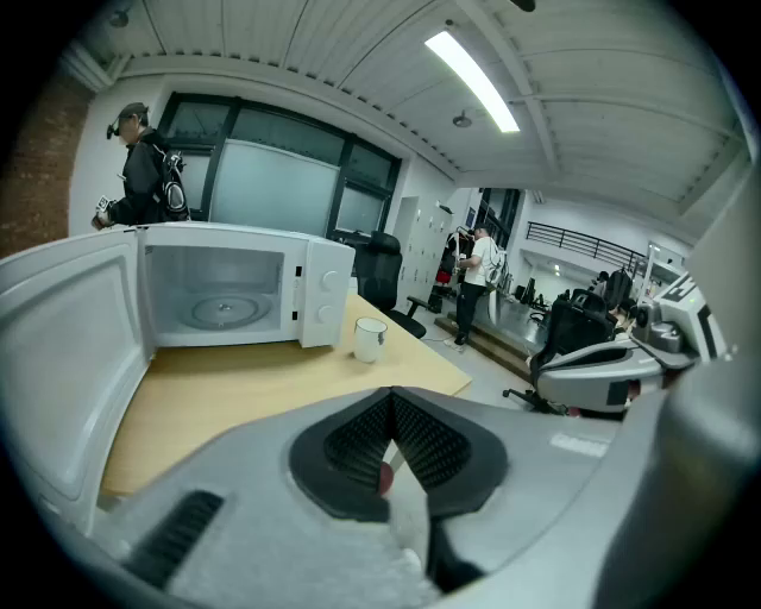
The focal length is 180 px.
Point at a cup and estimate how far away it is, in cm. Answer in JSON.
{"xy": [371, 339], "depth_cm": 39.2}
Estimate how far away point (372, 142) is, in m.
1.945
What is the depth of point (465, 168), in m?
2.436
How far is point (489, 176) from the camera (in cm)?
223.1
